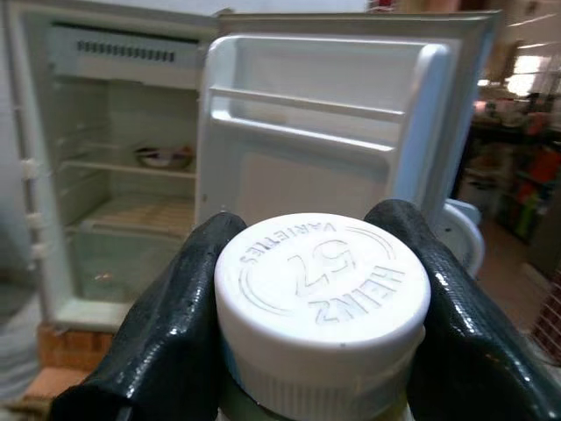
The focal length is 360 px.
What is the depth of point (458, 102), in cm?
43.9
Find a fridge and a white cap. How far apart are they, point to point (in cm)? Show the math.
Fridge: at (336, 113), depth ≈ 47.7 cm
White cap: at (324, 296), depth ≈ 6.0 cm
Offset in the image plane ≈ 15.3 cm
Depth offset = 47.7 − 6.0 = 41.7 cm
Distance = √(offset in the image plane² + depth offset²) = √(15.3² + 41.7²) = 44.4 cm
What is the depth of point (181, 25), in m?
0.698
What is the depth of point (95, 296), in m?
0.955
